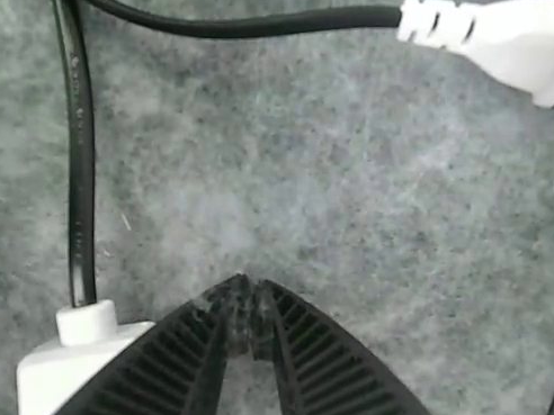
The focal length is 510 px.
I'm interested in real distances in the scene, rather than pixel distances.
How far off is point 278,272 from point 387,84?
50 millimetres

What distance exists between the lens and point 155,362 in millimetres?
94

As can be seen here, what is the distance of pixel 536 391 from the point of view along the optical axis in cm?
11.9

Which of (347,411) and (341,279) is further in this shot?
(341,279)

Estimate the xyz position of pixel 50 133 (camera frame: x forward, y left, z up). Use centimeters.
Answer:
(11.8, 5.2, 1.7)

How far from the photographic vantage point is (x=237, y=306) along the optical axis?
112mm

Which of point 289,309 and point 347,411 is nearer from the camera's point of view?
point 347,411

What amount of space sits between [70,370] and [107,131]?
0.052 metres

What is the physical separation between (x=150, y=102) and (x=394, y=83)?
5.6 cm

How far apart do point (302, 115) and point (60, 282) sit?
6.8cm

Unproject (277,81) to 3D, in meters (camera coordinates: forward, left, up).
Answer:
(0.116, 0.000, 0.029)

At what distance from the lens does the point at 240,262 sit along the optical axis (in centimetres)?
11.9

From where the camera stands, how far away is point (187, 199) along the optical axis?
0.388 ft

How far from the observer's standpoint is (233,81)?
0.117m

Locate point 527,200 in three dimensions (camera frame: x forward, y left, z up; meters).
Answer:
(0.117, -0.058, 0.002)

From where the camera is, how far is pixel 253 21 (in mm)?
113

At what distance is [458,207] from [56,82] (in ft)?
0.316

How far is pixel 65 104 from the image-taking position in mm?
117

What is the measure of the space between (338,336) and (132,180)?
0.058 metres

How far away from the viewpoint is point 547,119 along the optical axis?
11.6 cm
